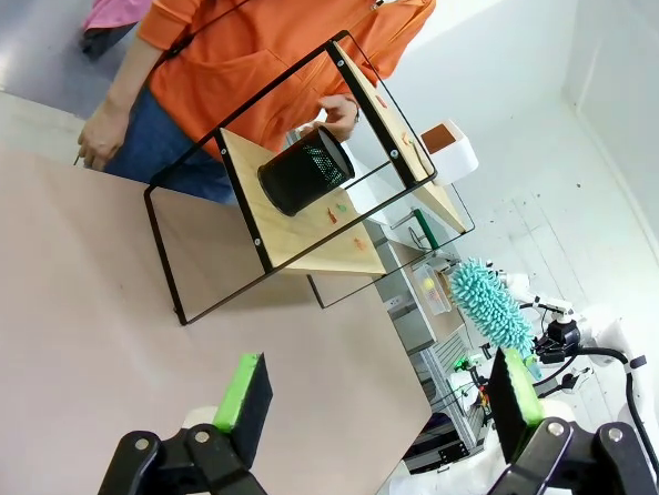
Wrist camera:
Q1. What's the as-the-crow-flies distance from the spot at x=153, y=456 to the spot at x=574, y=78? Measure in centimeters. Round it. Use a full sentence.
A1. The real-world distance between the spot at x=153, y=456 and the spot at x=574, y=78 is approximately 361 cm.

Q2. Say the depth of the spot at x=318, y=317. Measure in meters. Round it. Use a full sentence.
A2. Along the camera's viewing axis, the spot at x=318, y=317 is 0.87 m out.

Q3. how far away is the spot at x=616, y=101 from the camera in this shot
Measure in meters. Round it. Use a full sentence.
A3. From the viewpoint of this photo, the spot at x=616, y=101 is 2.32 m away.

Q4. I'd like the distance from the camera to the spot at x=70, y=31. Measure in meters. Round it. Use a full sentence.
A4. The camera sees the spot at x=70, y=31 at a depth of 1.41 m.

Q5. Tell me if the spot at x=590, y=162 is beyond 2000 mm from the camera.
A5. Yes.

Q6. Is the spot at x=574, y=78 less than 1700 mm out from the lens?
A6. No.

